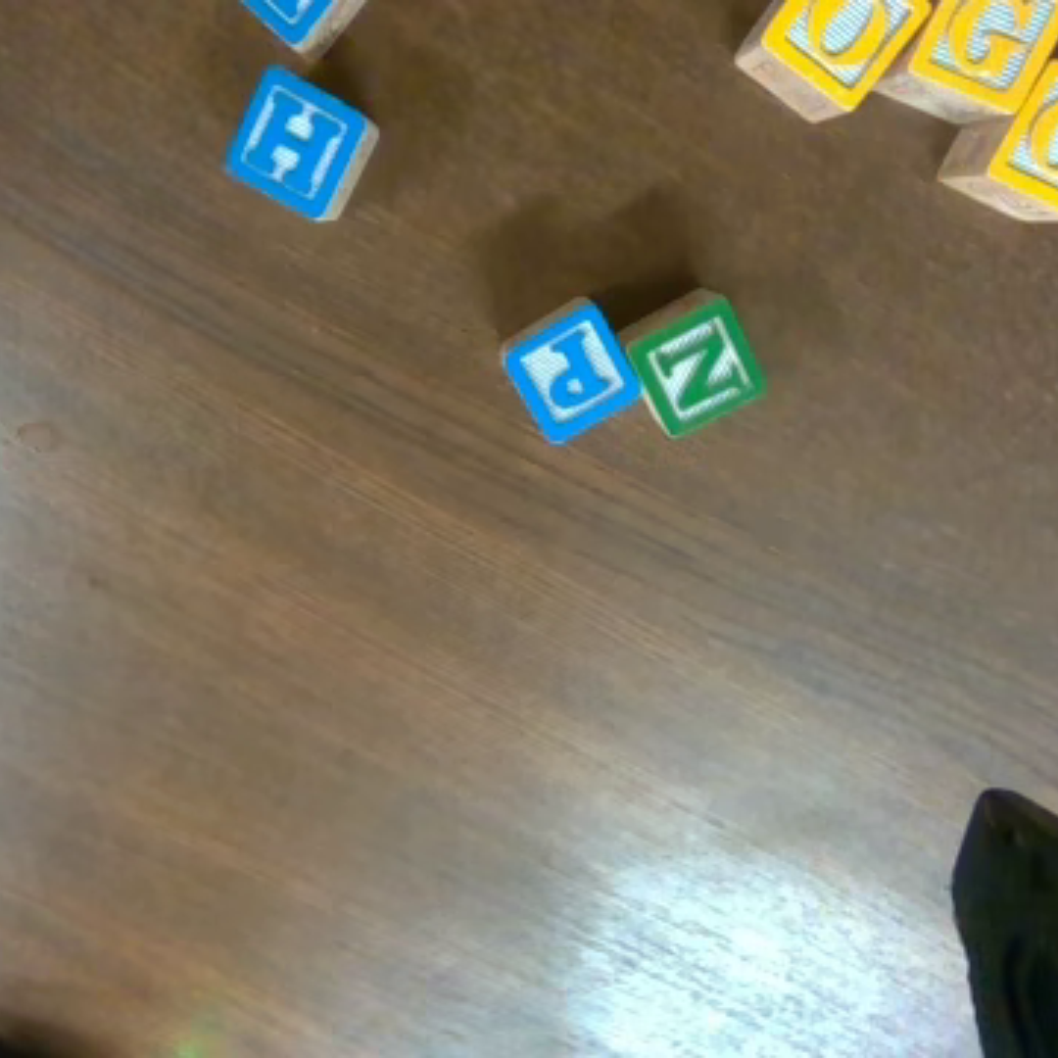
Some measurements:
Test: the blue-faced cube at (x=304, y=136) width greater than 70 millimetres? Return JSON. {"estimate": false}
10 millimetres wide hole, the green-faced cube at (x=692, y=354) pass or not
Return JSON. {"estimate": false}
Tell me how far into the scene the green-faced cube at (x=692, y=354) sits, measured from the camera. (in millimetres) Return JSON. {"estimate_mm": 263}
